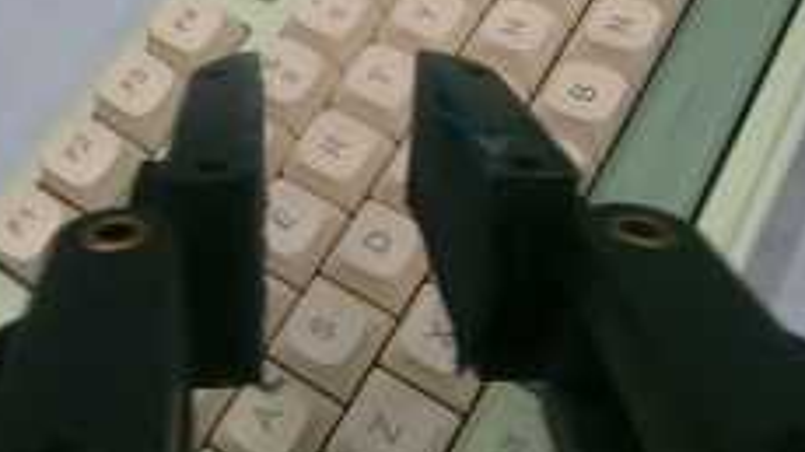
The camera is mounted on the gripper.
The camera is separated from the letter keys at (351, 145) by 15 centimetres.
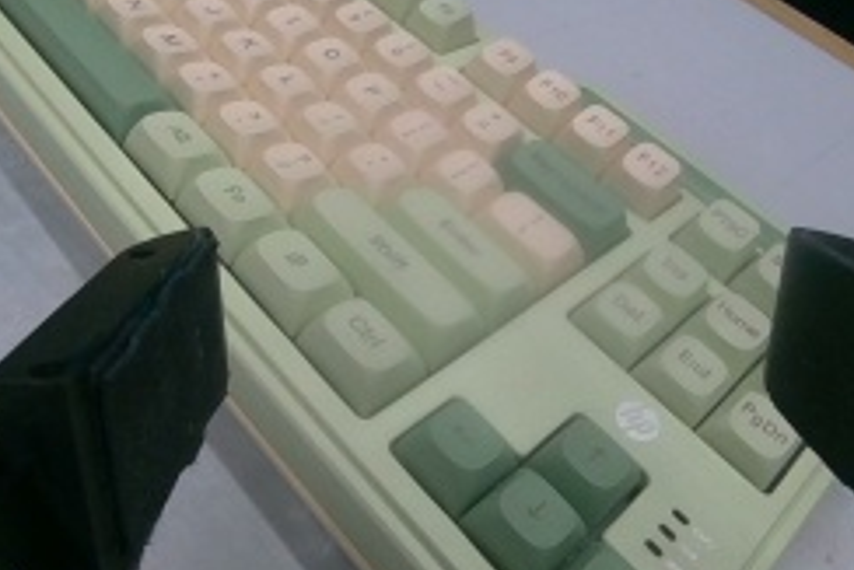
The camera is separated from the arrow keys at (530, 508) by 14 centimetres.
